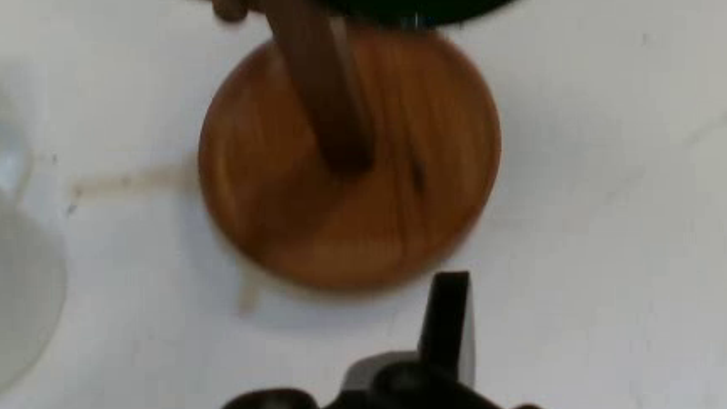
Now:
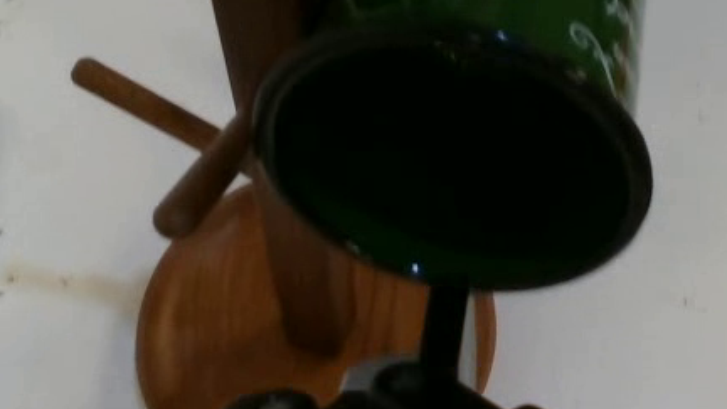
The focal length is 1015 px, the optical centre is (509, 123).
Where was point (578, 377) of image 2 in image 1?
[574, 124]
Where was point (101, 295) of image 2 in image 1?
[160, 180]
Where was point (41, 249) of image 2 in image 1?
[94, 161]
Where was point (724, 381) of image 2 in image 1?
[693, 90]
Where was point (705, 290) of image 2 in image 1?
[658, 25]
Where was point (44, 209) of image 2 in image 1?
[83, 129]
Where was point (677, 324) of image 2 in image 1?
[642, 59]
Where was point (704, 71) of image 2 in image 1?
out of view
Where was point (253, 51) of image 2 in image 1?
out of view
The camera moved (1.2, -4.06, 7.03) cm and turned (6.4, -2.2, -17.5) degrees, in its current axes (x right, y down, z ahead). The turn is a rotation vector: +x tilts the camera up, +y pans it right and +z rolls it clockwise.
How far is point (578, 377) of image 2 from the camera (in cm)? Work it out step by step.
In image 1: (574, 124)
Lens distortion: small
With the camera's turn undone = (574, 124) rotated by (-6.4, 2.2, 17.5) degrees = (593, 262)
Shift in y = 262 − 377 = -115 px
Pixels from centre = 262 − 123 = 139 px
Depth = (focal length × move down − pixels from centre × move ahead) ÷ shift = (1015 × (-4.06) − 139 × 7.03) ÷ (-115) = (-4120.9 − 977.17) ÷ (-115) = -5098.07 ÷ (-115) = 44.3 cm
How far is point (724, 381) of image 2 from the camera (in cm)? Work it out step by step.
In image 1: (693, 90)
Lens distortion: small
With the camera's turn undone = (693, 90) rotated by (-6.4, 2.2, 17.5) degrees = (718, 266)
Shift in y = 266 − 381 = -115 px
Pixels from centre = 266 − 123 = 143 px
Depth = (focal length × move down − pixels from centre × move ahead) ÷ shift = (1015 × (-4.06) − 143 × 7.03) ÷ (-115) = (-4120.9 − 1005.29) ÷ (-115) = -5126.19 ÷ (-115) = 44.6 cm
